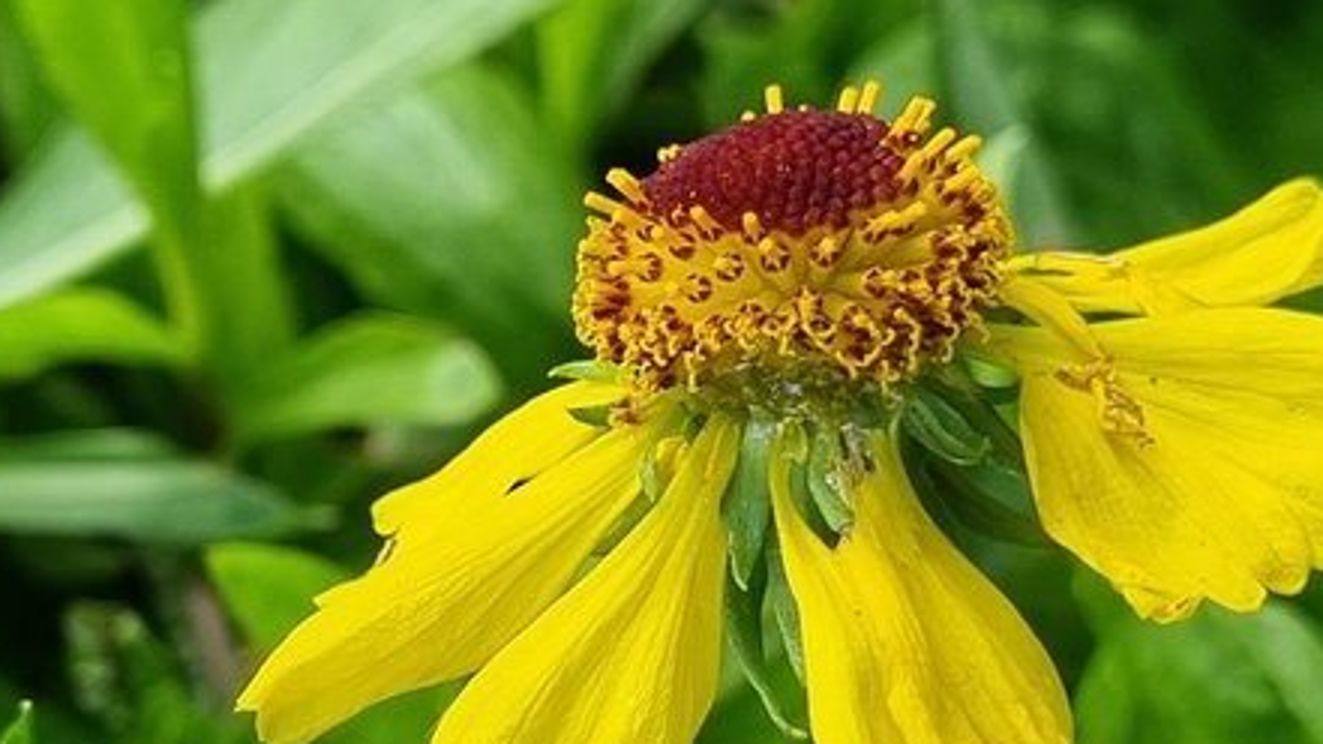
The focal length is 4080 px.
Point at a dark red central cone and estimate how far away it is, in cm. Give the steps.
Location: (781, 172)
Opposite edges: (646, 187), (901, 157)
Size in pixels = √((901 − 646)² + (187 − 157)²) = 257 px
True size ≈ 1.1 cm
Depth = focal length × true size ÷ size in pixels = 4080 × 1.1 ÷ 257 = 17.5 cm
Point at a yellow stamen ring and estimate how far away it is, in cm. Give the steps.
Location: (793, 253)
Opposite edges: (574, 295), (1003, 214)
Size in pixels = √((1003 − 574)² + (295 − 214)²) = 437 px
True size ≈ 1.9 cm
Depth = focal length × true size ÷ size in pixels = 4080 × 1.9 ÷ 437 = 17.7 cm
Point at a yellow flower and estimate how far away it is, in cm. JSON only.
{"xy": [817, 466], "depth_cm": 17.0}
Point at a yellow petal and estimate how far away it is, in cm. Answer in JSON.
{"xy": [598, 709], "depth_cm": 16.8}
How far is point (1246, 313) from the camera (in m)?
0.179
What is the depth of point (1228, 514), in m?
0.171
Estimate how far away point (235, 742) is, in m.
0.219
